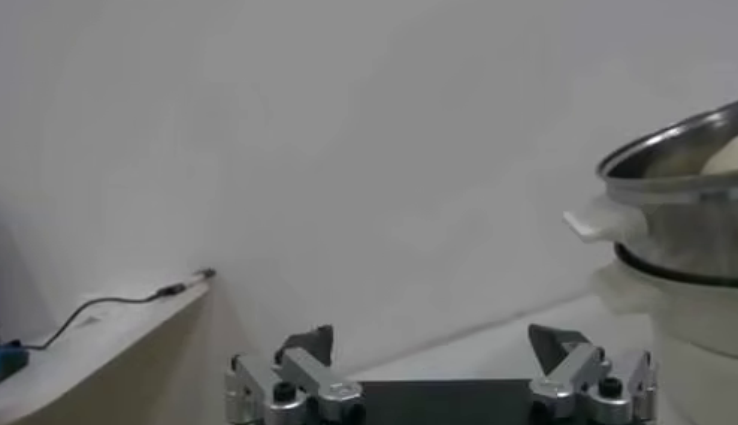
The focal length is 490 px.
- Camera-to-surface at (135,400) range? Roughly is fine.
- Approx. 79cm
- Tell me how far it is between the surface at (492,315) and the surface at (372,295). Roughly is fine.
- Approx. 18cm
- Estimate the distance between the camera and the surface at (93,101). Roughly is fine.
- Approx. 72cm
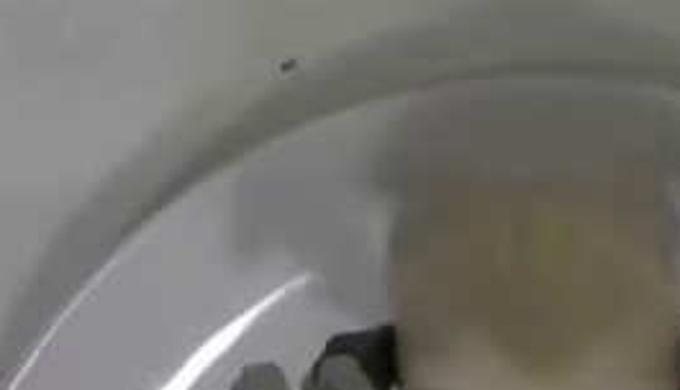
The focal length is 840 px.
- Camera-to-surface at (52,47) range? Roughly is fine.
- Approx. 26cm
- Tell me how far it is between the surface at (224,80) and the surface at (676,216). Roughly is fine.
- Approx. 13cm
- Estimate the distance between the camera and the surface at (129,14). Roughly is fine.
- Approx. 25cm
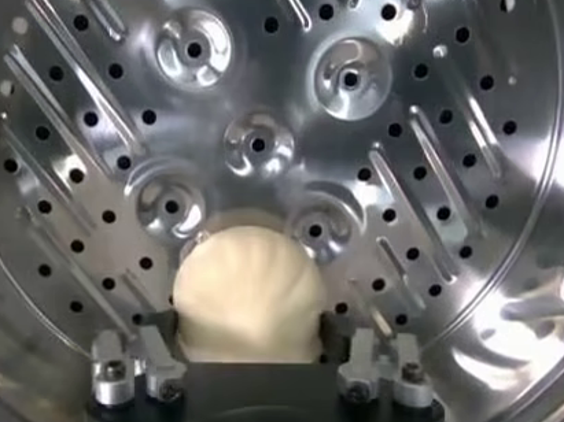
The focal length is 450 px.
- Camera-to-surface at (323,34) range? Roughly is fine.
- Approx. 21cm
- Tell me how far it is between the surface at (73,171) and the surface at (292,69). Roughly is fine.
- Approx. 12cm
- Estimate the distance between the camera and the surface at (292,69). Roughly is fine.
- Approx. 21cm
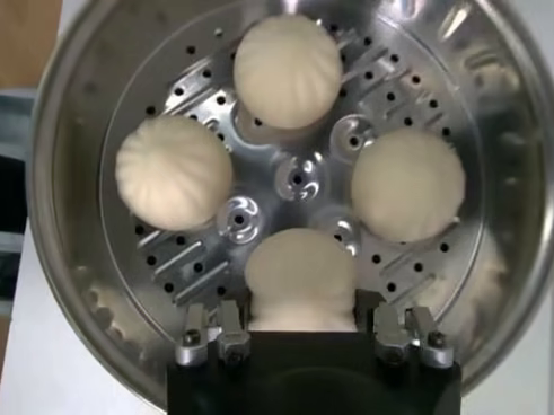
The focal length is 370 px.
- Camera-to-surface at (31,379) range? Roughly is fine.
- Approx. 40cm
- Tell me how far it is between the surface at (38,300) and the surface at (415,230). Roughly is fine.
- Approx. 40cm
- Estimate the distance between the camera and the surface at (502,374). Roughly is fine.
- Approx. 40cm
